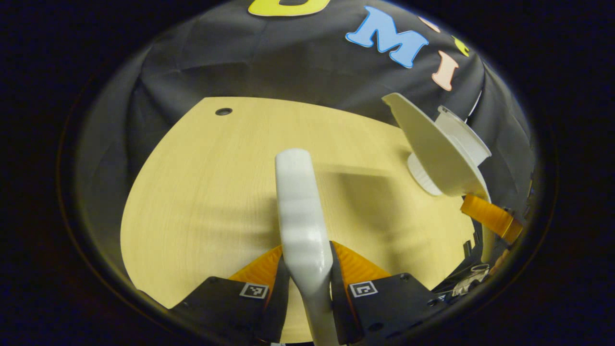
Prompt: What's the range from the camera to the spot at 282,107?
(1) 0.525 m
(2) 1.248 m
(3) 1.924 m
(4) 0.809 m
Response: 1

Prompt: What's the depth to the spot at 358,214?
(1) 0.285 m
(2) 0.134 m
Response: 1

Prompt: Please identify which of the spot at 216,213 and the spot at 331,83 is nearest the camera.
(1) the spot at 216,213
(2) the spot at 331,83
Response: 1

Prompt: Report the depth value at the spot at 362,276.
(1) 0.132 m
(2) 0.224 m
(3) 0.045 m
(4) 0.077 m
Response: 4

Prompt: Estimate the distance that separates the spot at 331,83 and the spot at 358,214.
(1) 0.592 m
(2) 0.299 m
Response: 1

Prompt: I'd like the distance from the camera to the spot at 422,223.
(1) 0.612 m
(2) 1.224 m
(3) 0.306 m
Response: 3

